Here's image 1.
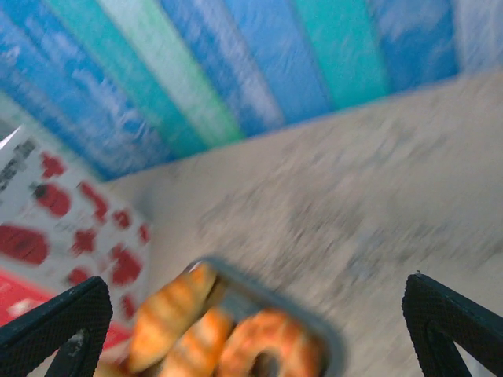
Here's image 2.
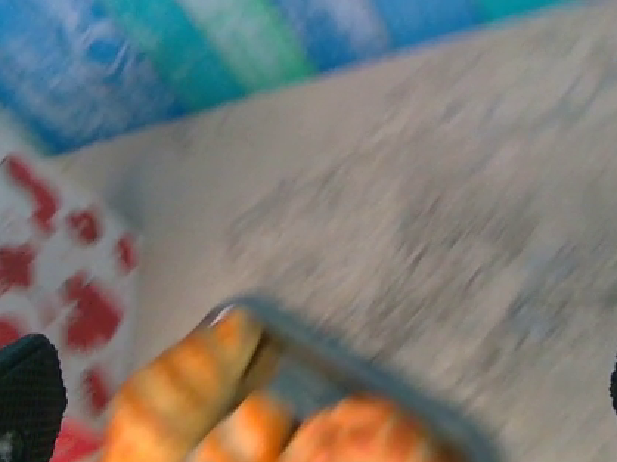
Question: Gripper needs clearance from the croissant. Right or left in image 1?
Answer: right

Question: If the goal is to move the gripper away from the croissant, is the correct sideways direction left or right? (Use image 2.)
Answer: right

